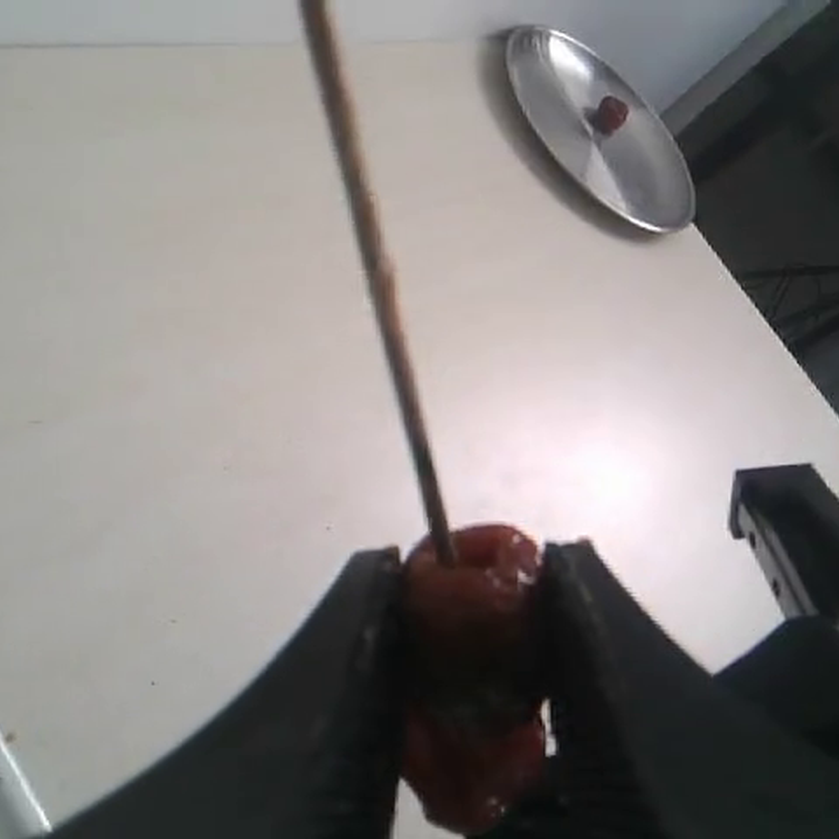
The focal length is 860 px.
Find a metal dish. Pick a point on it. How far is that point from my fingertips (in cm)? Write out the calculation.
Where the fingertips would meet: at (470, 609), depth ≈ 12.0 cm
Metal dish: at (591, 121), depth ≈ 69.0 cm
Ahead = object depth - fingertip depth = 69.0 - 12.0 = 57.0 cm
Right of the fingertips ≈ 10.4 cm
Down from the fingertips ≈ -23.9 cm
Distance = √(ahead² + right² + down²) = √(57.0² + 10.4² + (-23.9)²) = 62.7 cm
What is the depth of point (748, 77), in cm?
124.4
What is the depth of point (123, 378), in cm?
31.4
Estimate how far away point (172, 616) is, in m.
0.28
